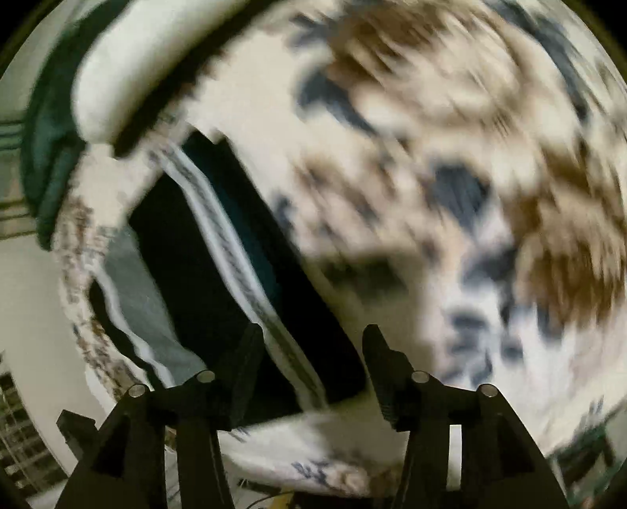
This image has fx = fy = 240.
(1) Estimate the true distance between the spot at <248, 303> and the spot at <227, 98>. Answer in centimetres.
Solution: 15.6 cm
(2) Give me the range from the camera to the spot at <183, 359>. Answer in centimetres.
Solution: 20.2 cm
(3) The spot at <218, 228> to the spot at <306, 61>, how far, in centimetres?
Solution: 13.1 cm
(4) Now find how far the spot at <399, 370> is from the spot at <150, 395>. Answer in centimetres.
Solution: 8.7 cm
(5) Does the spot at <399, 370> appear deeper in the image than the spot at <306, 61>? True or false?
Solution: False
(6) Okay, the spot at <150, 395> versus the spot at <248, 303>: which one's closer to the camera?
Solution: The spot at <150, 395>
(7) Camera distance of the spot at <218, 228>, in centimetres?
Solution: 16.0 cm
